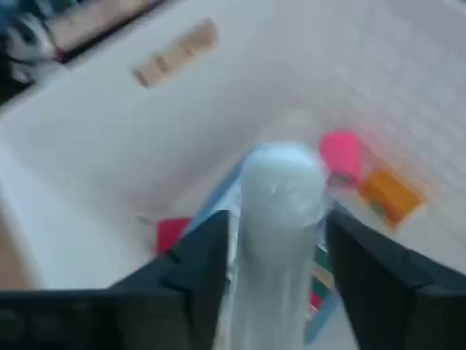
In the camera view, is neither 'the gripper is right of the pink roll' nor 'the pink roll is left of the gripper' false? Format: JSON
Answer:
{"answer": "no"}
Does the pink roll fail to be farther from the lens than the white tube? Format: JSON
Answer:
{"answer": "no"}
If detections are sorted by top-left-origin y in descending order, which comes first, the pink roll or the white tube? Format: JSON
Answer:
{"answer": "the white tube"}
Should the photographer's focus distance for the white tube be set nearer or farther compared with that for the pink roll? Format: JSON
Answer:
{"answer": "nearer"}
